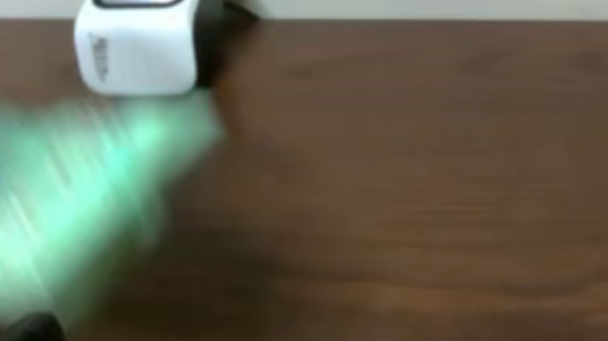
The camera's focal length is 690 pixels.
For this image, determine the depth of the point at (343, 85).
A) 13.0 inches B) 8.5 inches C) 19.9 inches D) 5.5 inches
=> C) 19.9 inches
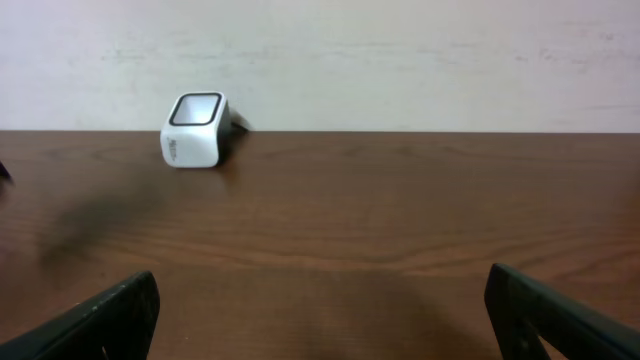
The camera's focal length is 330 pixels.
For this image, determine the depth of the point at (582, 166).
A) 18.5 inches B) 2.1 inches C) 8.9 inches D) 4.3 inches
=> A) 18.5 inches
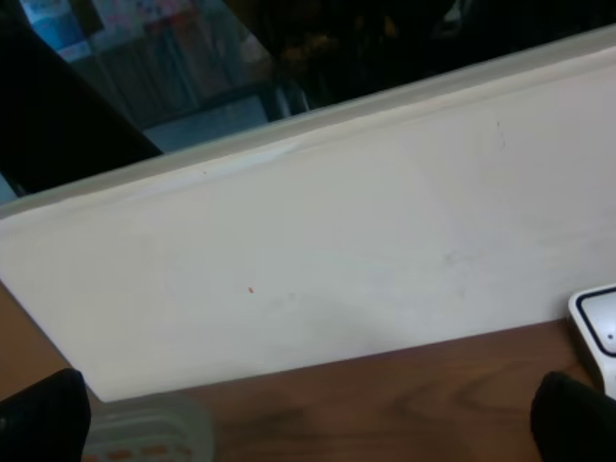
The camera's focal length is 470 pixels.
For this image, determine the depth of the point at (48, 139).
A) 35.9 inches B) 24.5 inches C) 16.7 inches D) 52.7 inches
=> B) 24.5 inches
